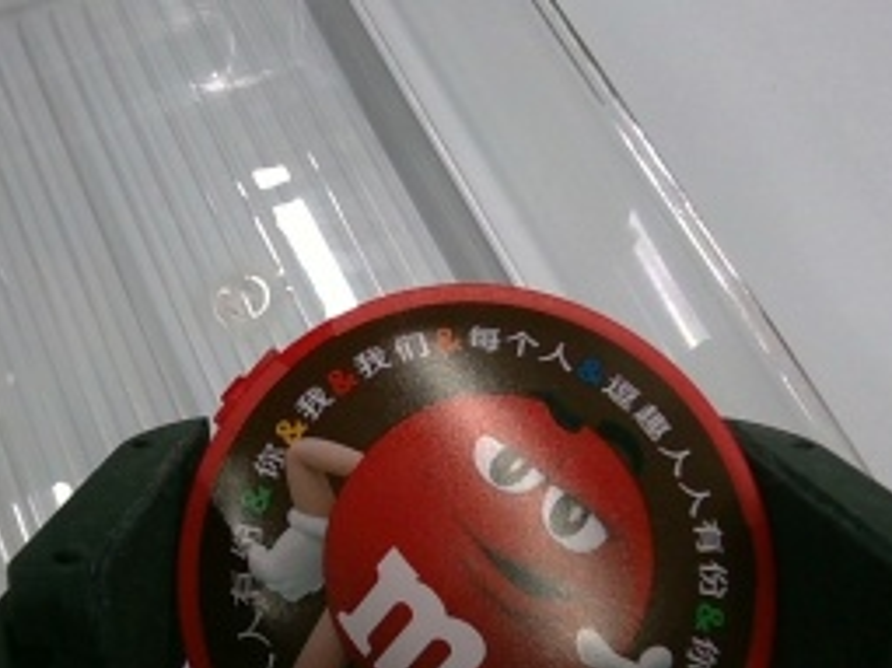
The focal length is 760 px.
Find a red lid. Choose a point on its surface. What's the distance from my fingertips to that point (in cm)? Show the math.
Where the fingertips would meet: pixel (457, 463), depth ≈ 11.2 cm
Red lid: pixel (480, 561), depth ≈ 7.2 cm
Forward = object depth - fingertip depth = 7.2 - 11.2 = -4.0 cm
Right of the fingertips ≈ -0.1 cm
Down from the fingertips ≈ 0.7 cm
Distance = sqrt(forward^2 + right^2 + down^2) = sqrt((-4.0)^2 + (-0.1)^2 + 0.7^2) = 4.1 cm
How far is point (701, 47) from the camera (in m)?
0.25
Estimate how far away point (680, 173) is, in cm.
23.5
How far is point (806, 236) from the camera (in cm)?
23.1
